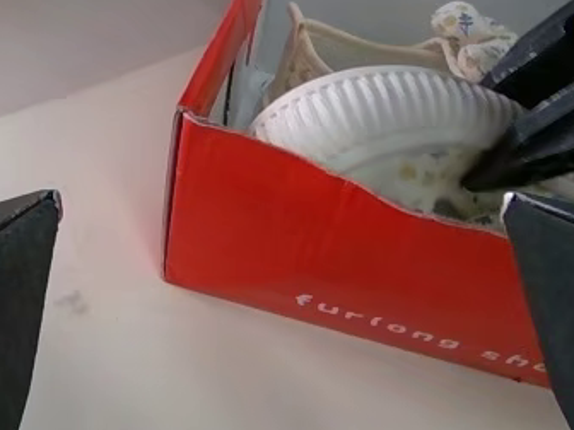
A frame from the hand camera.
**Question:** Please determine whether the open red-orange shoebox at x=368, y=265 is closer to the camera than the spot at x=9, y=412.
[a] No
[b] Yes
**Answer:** a

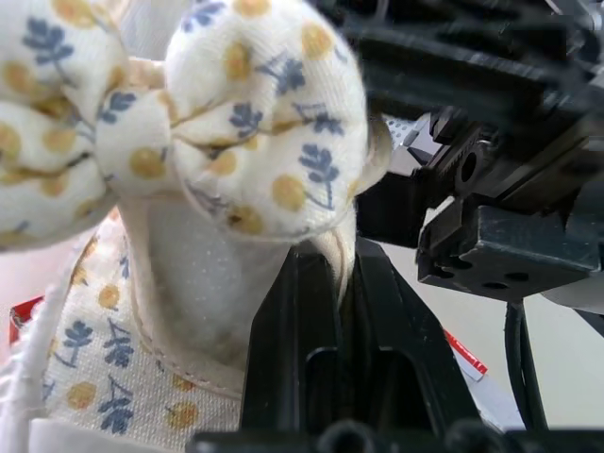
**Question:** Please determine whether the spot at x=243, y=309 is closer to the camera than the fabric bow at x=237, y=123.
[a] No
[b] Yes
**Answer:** a

